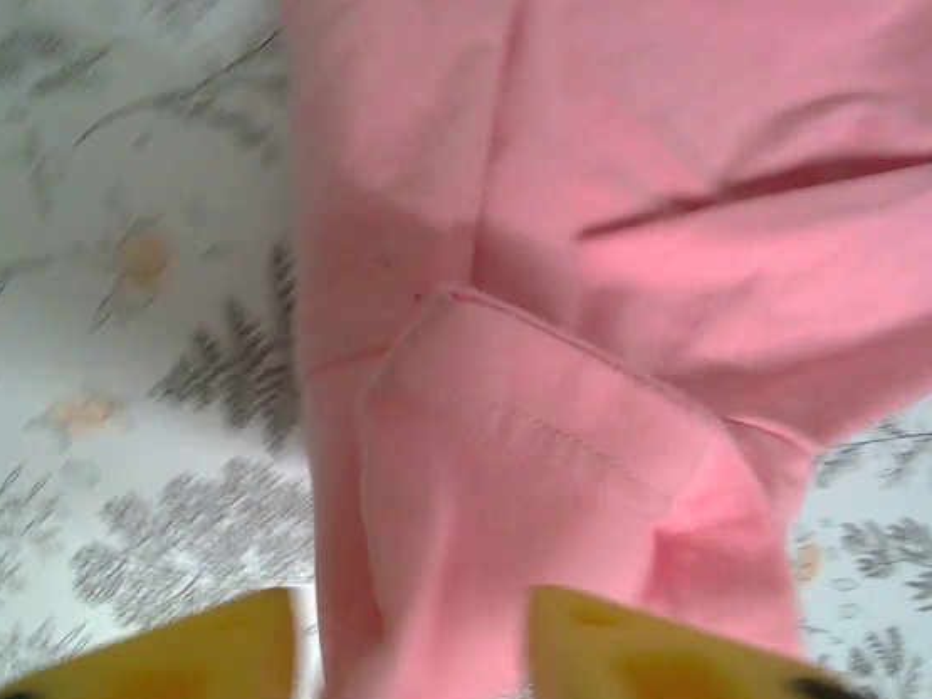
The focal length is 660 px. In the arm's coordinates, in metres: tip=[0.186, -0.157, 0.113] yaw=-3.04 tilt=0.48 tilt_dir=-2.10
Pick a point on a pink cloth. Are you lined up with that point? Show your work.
Pink cloth: at (617, 214)
Where the gripper would land: (322, 490)
Offset right in the picture ≈ 0.099 m
Offset up in the picture ≈ 0.075 m
Picture right, in the arm's axes = (cos(yaw), sin(yaw)) = (cos(-3.04), sin(-3.04)) = (-0.995, -0.101)
Picture up, in the arm's axes = (-sin(yaw), cos(yaw)) = (0.101, -0.995)
Move = offset right × picture right + offset up × picture up = 0.099 × (-0.995, -0.101) + 0.075 × (0.101, -0.995) = (-0.091, -0.085) m
Goal = tip + move = (0.186, -0.157) + (-0.091, -0.085) = (0.095, -0.242) m
Distance to move = √((-0.091)² + (-0.085)²) = 0.125 m
Lined up (within 0.02 m)? 0.125 ≥ 0.02, so no
